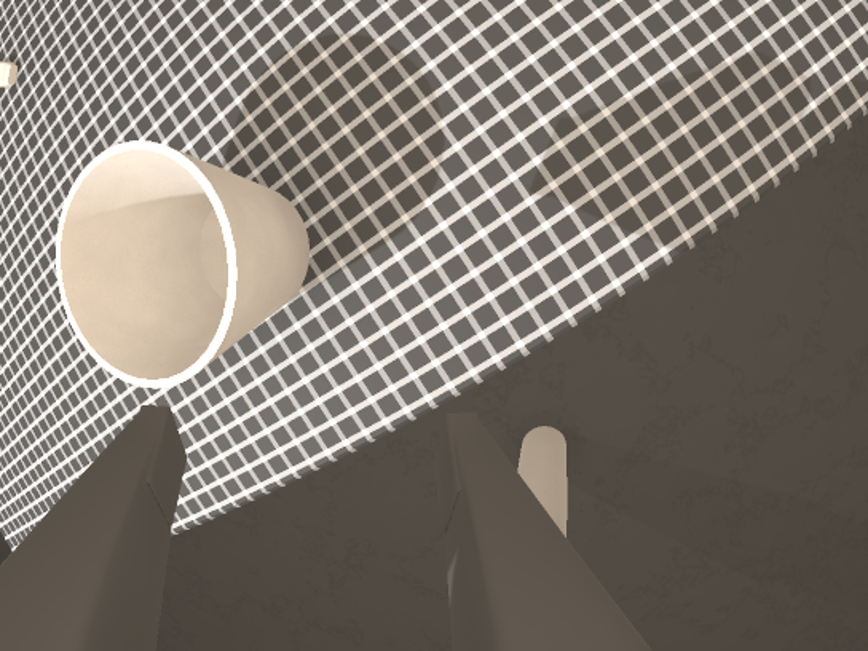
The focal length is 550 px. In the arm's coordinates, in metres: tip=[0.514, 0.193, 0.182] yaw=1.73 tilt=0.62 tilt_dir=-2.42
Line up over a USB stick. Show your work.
USB stick: at (2, 74)
Spot straight below the gripper: (422, 335)
Error right in the picture ≈ -0.273 m
Error up in the picture ≈ 0.142 m
Picture right, in the arm's axes = (cos(yaw), sin(yaw)) = (cos(1.73), sin(1.73)) = (-0.159, 0.987)
Picture up, in the arm's axes = (-sin(yaw), cos(yaw)) = (-0.987, -0.159)
Move = error right × picture right + error up × picture up = -0.273 × (-0.159, 0.987) + 0.142 × (-0.987, -0.159) = (-0.097, -0.292) m
New position = tip + move = (0.514, 0.193) + (-0.097, -0.292) = (0.417, -0.099) m
Length of the move = √((-0.097)² + (-0.292)²) = 0.308 m
Already lined up (within 0.02 m)? 0.308 ≥ 0.02, so no
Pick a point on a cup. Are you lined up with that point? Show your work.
Cup: at (173, 260)
Spot straight below the gripper: (422, 335)
Error right in the picture ≈ -0.110 m
Error up in the picture ≈ 0.028 m
Picture right, in the arm's axes = (cos(yaw), sin(yaw)) = (cos(1.73), sin(1.73)) = (-0.159, 0.987)
Picture up, in the arm's axes = (-sin(yaw), cos(yaw)) = (-0.987, -0.159)
Move = error right × picture right + error up × picture up = -0.110 × (-0.159, 0.987) + 0.028 × (-0.987, -0.159) = (-0.010, -0.113) m
New position = tip + move = (0.514, 0.193) + (-0.010, -0.113) = (0.504, 0.080) m
Length of the move = √((-0.010)² + (-0.113)²) = 0.113 m
Lined up (within 0.02 m)? 0.113 ≥ 0.02, so no
